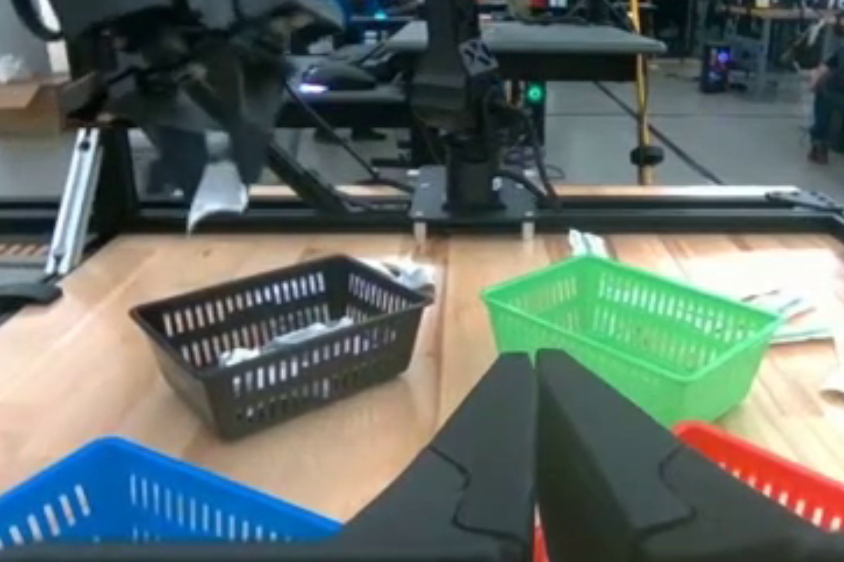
In camera coordinates, the black basket has a depth of 0.418 m.
The estimated width of the black basket is 0.154 m.
